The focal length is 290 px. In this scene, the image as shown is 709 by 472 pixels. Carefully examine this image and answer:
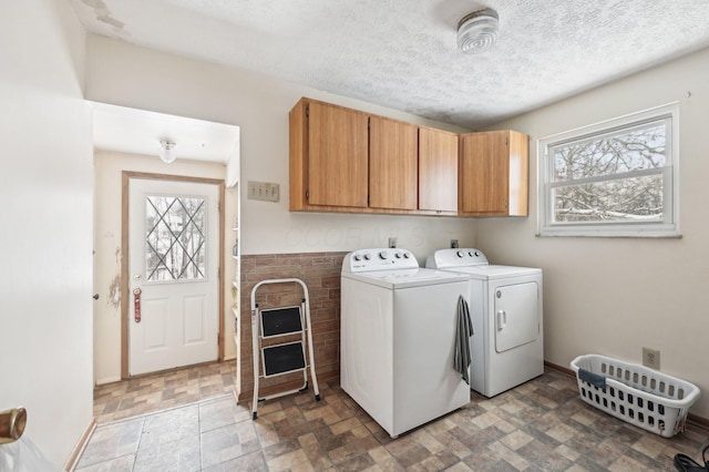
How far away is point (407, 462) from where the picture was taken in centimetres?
169

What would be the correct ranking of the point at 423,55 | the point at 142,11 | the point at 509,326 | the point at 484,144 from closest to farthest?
the point at 142,11 < the point at 423,55 < the point at 509,326 < the point at 484,144

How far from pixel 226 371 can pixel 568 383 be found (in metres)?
3.20

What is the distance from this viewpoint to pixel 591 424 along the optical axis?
2018 millimetres

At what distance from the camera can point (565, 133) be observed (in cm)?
275

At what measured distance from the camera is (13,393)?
1073 mm

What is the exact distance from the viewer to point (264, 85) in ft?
7.82

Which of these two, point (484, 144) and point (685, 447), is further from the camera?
point (484, 144)

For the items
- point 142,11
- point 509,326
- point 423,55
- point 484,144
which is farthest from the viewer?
point 484,144

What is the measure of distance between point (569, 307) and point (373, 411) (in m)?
2.08

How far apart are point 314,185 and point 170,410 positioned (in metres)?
2.03

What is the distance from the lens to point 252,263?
2.33 m

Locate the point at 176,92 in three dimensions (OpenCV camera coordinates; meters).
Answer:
(-1.27, -1.03, 2.09)

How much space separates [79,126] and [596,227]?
12.7ft

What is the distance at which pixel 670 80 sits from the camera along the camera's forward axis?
7.02 feet

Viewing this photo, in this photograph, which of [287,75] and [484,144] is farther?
[484,144]

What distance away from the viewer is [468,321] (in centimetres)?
214

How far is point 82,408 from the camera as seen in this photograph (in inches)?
70.7

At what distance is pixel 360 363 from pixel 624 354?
2.16 meters

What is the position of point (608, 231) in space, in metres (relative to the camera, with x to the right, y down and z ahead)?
(2.16, -0.04, 2.49)

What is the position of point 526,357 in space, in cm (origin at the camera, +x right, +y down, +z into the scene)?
(153, 108, 261)

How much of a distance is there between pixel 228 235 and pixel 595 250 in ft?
11.8

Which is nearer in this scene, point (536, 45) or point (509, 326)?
point (536, 45)
